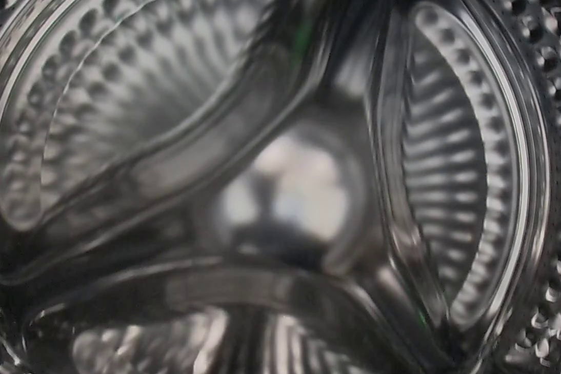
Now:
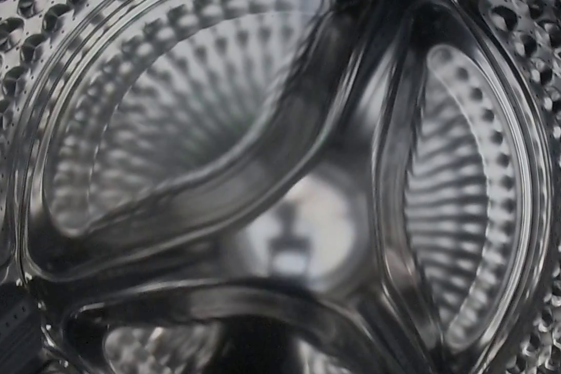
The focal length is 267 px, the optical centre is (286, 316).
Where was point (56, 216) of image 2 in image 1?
[6, 208]
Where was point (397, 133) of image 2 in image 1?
[388, 87]
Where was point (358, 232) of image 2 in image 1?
[353, 198]
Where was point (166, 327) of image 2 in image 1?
[142, 325]
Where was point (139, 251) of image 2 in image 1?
[100, 238]
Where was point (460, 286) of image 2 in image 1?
[458, 259]
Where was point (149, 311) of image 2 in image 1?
[118, 308]
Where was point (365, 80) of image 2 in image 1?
[349, 32]
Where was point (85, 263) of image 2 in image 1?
[43, 259]
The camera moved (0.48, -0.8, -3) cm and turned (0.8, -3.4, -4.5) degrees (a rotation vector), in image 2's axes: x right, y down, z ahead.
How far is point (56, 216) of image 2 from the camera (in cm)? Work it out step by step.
Same point in image 1: (6, 208)
Lens distortion: too large to triangulate
Estimated depth ≈ 18.0 cm
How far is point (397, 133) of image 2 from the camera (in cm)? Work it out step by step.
Same point in image 1: (388, 87)
Lens distortion: too large to triangulate
Estimated depth ≈ 15.9 cm
